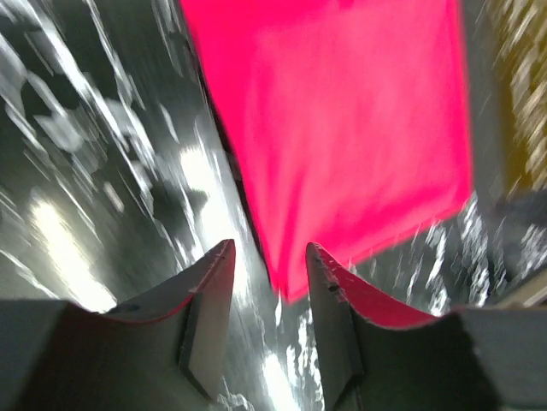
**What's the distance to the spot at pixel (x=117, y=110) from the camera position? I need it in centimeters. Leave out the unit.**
21.2

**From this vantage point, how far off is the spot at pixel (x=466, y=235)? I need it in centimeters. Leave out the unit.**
36.4

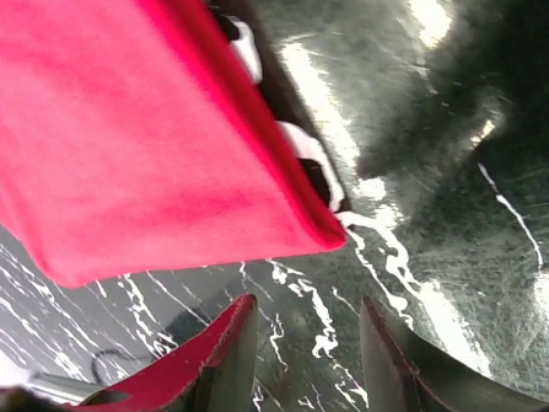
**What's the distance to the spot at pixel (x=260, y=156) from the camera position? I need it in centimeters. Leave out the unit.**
15.1

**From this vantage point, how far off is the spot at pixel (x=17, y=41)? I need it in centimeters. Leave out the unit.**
18.3

